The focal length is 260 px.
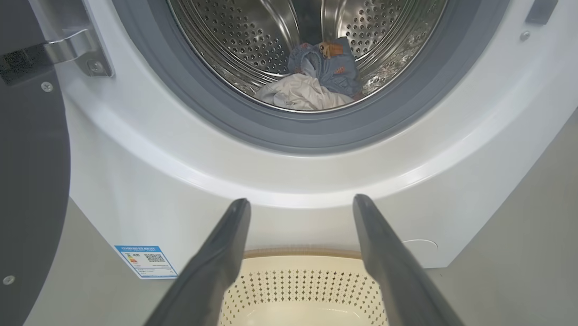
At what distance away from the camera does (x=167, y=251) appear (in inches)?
16.04

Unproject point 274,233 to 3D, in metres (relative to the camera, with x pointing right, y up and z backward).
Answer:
(-0.020, -0.101, -0.375)

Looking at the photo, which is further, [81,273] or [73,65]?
[81,273]

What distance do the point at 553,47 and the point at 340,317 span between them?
0.467 meters

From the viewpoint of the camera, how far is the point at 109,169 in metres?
0.288

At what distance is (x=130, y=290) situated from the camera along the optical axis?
479 mm

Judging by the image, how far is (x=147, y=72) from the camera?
23.3 cm

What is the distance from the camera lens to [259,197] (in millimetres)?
334

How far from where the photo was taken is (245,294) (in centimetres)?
42.9

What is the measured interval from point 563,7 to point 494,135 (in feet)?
0.423

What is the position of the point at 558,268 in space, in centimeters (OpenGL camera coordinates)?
(55.3, -21.9, -47.1)

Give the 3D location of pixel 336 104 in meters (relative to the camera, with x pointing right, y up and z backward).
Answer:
(0.073, 0.089, -0.390)

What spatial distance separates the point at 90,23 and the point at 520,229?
0.810m

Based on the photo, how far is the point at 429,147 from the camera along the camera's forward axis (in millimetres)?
294

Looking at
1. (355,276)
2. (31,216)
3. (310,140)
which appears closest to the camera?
(31,216)

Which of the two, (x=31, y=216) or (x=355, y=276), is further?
(x=355, y=276)

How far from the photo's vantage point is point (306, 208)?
342 millimetres

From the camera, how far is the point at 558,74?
21.5 cm

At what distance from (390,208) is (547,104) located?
20.8 cm

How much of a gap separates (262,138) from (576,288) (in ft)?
2.179

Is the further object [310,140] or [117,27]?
[310,140]

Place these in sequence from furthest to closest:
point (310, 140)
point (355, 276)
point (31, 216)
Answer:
1. point (355, 276)
2. point (310, 140)
3. point (31, 216)

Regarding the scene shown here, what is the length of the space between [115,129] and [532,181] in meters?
0.936
